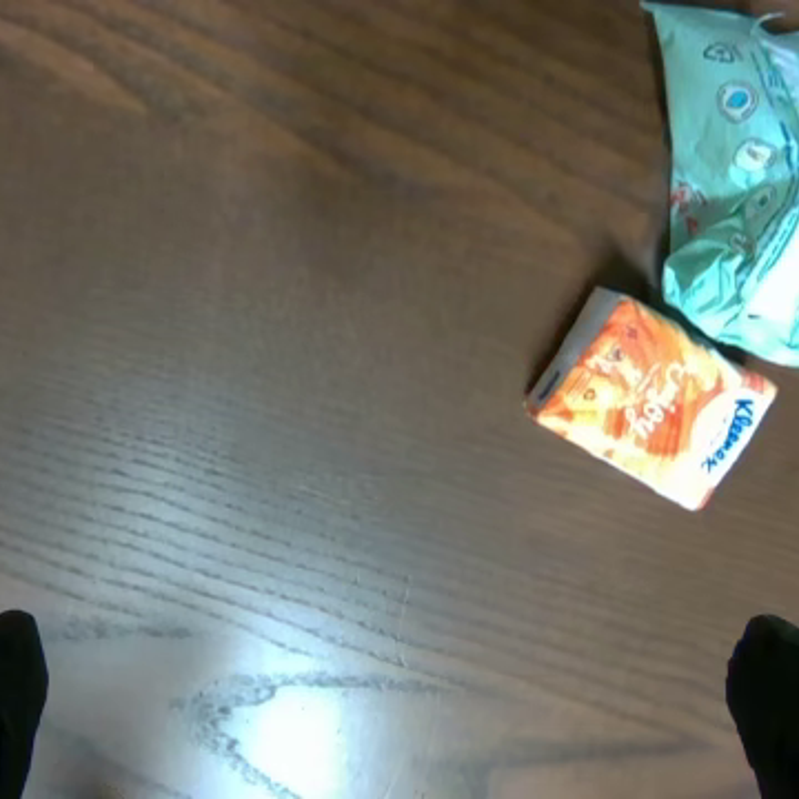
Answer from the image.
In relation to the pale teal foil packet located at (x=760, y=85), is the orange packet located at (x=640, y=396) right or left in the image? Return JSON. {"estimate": "left"}
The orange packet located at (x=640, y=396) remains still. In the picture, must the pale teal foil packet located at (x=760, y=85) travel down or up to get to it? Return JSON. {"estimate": "down"}
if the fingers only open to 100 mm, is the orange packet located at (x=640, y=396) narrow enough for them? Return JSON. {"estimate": true}
